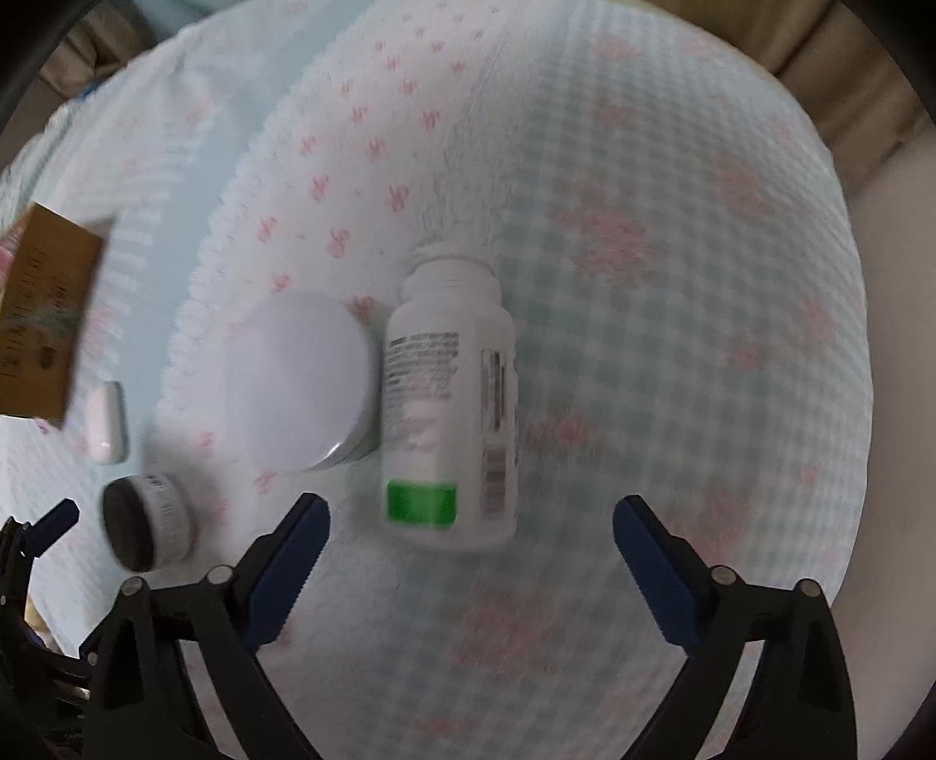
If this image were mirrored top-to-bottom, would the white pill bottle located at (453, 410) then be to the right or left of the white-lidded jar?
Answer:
right
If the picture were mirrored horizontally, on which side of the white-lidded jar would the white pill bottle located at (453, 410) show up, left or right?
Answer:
left
